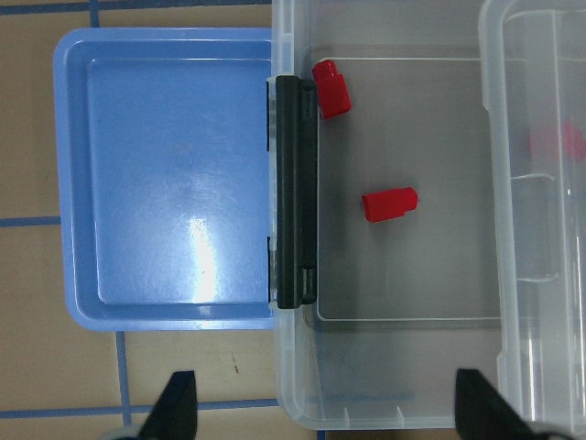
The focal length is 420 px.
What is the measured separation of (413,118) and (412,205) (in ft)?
0.345

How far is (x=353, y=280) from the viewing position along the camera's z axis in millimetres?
508

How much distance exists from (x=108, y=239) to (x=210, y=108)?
195 millimetres

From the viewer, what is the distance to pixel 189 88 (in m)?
0.485

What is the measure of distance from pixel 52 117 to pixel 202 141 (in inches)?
6.89

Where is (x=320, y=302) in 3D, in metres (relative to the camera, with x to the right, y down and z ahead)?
(0.029, 0.100, 0.510)

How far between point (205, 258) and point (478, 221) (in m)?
0.328

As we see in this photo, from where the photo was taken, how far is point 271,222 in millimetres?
337

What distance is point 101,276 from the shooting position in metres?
0.503

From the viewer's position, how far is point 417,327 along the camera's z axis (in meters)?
0.515

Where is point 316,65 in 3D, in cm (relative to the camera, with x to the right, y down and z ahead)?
(2.1, -16.8, 46.2)

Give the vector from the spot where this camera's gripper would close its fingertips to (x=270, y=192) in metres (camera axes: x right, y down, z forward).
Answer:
(-0.033, -0.080, 0.175)

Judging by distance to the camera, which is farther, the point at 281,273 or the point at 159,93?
the point at 159,93

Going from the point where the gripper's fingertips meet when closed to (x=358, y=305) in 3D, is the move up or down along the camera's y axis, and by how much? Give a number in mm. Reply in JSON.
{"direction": "down", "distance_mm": 45}

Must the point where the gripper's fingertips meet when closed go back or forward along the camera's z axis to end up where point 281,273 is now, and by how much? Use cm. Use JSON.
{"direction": "forward", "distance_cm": 17.1}

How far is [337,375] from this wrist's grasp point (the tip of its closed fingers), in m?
0.384

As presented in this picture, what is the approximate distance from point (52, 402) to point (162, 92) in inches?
15.76

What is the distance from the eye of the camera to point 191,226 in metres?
0.500

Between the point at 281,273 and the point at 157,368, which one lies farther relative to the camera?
the point at 157,368

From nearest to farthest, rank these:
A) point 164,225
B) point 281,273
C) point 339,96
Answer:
1. point 281,273
2. point 339,96
3. point 164,225

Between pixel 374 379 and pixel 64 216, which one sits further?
pixel 374 379

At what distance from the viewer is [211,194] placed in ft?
1.631

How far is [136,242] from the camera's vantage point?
0.500 metres

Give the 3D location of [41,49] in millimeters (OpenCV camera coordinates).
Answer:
(-291, -194, 481)

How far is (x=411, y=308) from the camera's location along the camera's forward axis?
0.513 meters

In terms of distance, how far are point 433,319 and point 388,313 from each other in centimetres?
5.5

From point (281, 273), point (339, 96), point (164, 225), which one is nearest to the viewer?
point (281, 273)
